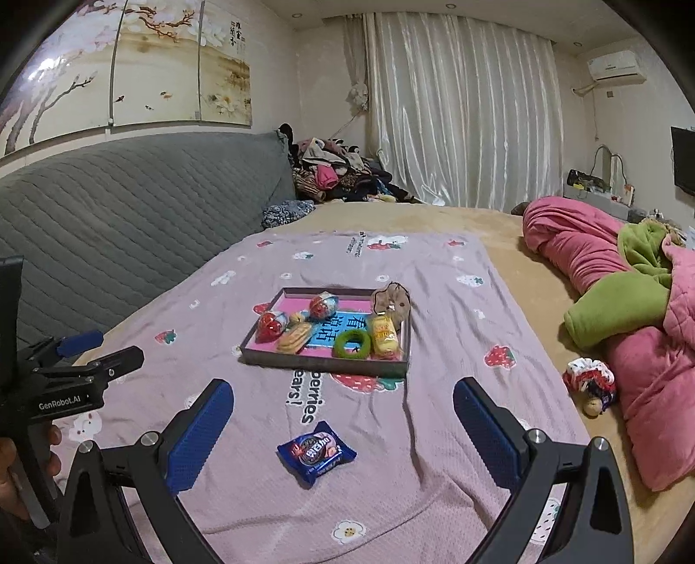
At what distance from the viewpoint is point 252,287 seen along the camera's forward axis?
2.334ft

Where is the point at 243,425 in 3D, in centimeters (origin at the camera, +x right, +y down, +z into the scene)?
(-14.8, 17.7, 33.8)

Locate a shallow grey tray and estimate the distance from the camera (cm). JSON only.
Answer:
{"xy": [322, 367], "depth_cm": 43.9}

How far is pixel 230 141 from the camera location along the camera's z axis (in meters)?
1.18

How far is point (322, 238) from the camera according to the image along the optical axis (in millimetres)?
1018

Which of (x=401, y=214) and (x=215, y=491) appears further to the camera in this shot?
(x=401, y=214)

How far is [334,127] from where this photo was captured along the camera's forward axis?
2371 millimetres

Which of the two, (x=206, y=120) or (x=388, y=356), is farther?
(x=206, y=120)

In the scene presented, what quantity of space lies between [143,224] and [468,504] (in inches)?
41.76

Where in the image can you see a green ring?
[352, 343]

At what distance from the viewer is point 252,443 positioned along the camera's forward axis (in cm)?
31.1

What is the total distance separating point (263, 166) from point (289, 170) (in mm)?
387

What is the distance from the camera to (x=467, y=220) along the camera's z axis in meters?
1.24

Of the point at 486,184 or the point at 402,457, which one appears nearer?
the point at 402,457

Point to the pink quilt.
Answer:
(652, 391)

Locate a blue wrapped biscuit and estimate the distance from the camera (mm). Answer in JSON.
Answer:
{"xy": [316, 451], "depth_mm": 277}

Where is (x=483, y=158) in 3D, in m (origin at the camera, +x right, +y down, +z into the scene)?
(1.404, -1.473, 2.143)

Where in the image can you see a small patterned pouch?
[590,382]

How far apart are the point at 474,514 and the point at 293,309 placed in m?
0.54

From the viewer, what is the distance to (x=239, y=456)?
0.29 metres

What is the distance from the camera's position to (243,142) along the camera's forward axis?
1.28 meters

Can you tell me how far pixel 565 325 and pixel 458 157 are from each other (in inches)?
93.48

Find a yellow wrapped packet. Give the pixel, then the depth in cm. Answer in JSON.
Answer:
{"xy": [383, 334], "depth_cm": 45.2}
